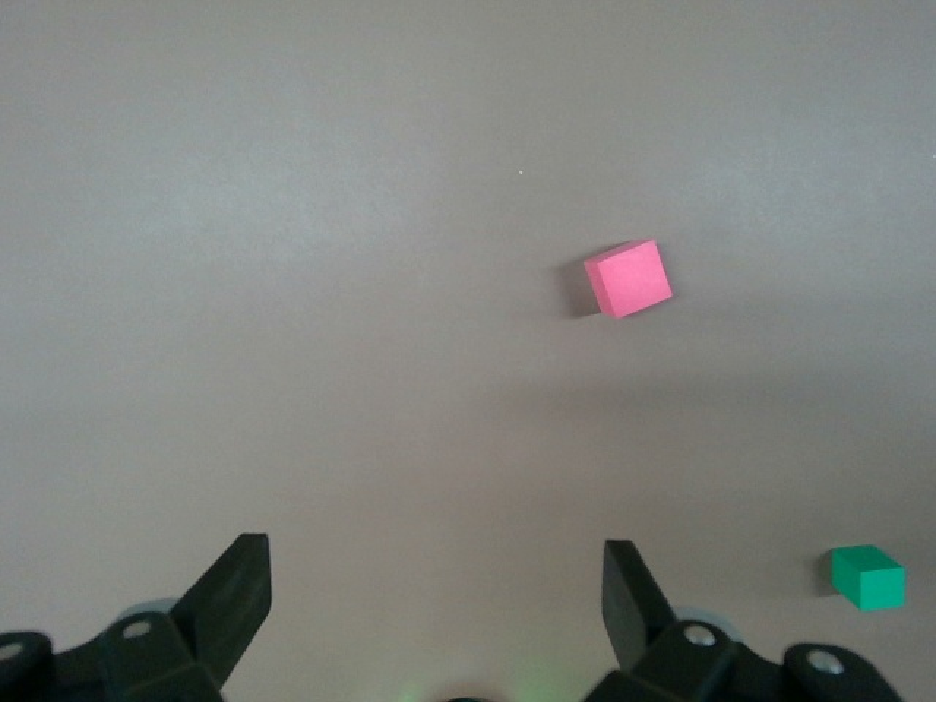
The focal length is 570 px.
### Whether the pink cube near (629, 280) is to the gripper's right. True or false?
true

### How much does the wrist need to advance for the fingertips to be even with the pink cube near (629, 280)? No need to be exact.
397 millimetres

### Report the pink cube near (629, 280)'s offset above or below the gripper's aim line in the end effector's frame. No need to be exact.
up: 103 millimetres

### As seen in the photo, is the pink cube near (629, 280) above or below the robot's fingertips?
above

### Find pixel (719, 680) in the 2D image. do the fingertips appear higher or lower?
higher

